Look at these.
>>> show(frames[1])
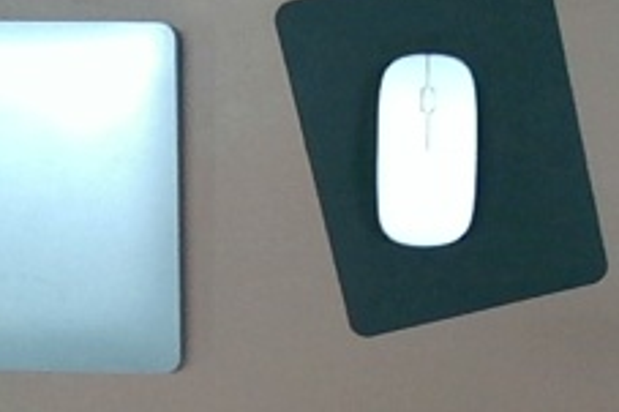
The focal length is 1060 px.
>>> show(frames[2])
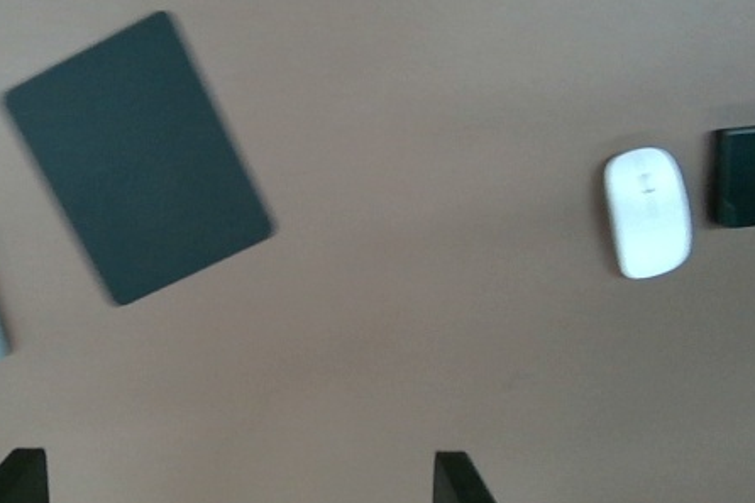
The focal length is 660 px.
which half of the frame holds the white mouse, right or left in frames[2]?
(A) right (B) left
A

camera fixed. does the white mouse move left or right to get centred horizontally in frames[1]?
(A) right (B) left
B

